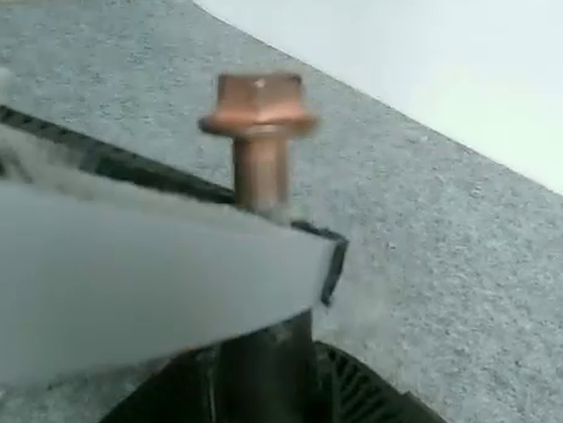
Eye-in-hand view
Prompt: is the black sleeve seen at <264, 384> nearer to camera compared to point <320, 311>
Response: yes

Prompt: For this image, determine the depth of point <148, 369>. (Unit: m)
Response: 0.246 m

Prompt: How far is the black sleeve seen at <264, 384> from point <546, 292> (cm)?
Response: 29.2 cm

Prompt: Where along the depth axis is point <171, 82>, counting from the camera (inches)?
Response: 21.3 in

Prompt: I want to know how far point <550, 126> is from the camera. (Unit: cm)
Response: 43.2 cm

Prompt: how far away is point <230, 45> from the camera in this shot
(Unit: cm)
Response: 66.4 cm

